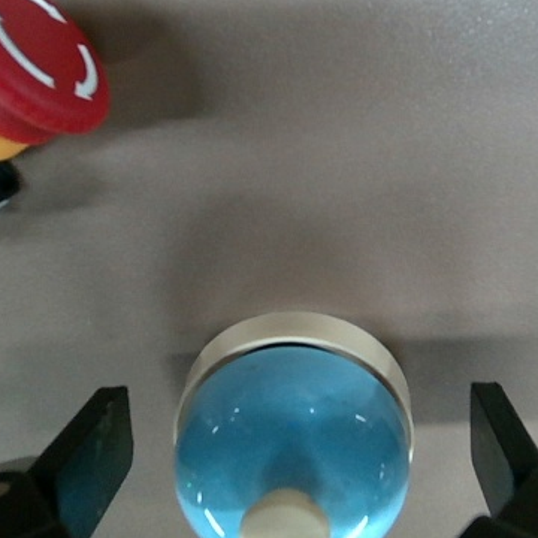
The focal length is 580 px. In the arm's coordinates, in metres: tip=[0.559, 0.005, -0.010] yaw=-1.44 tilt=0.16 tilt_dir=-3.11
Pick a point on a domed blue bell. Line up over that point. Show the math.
Domed blue bell: pixel (293, 429)
Where the gripper would land: (299, 395)
Gap right in the image ≈ 0.001 m
Gap up in the image ≈ 0.015 m (measured in the arm's xy plane; from this camera angle, the point appears below the landing spot)
Image right, in the arm's axes = (cos(yaw), sin(yaw)) = (cos(-1.44), sin(-1.44)) = (0.130, -0.991)
Image up, in the arm's axes = (-sin(yaw), cos(yaw)) = (0.991, 0.130)
Move = gap right × image right + gap up × image up = 0.001 × (0.130, -0.991) + 0.015 × (0.991, 0.130) = (0.015, 0.001) m
Target = tip + move = (0.559, 0.005) + (0.015, 0.001) = (0.574, 0.006) m
Distance to move = √(0.015² + 0.001²) = 0.015 m
Lined up to begin with (within 0.02 m)? 0.015 < 0.02, so yes
